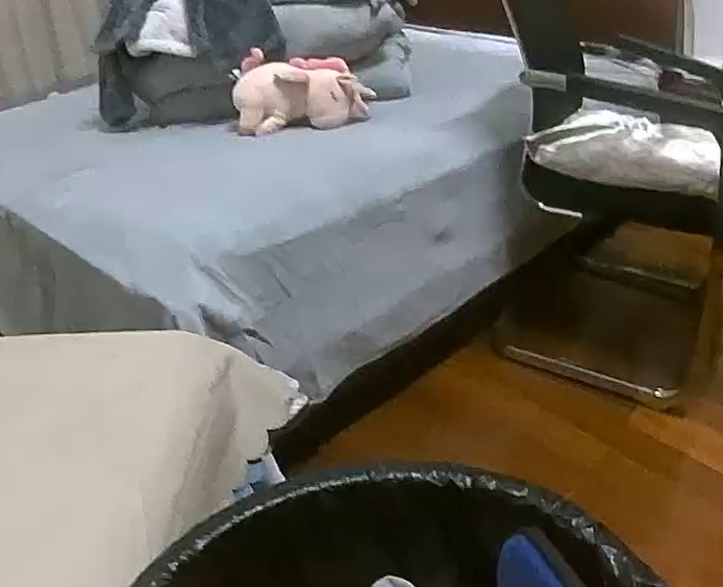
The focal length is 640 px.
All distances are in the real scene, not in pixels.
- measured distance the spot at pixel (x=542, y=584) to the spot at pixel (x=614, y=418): 1224 mm
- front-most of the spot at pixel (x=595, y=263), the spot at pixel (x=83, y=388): the spot at pixel (x=83, y=388)
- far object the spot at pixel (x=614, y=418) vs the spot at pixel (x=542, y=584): the spot at pixel (x=614, y=418)
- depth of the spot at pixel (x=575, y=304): 1539 mm
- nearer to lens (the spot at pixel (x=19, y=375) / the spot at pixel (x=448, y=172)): the spot at pixel (x=19, y=375)
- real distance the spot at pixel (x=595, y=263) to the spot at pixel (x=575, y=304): 187 mm
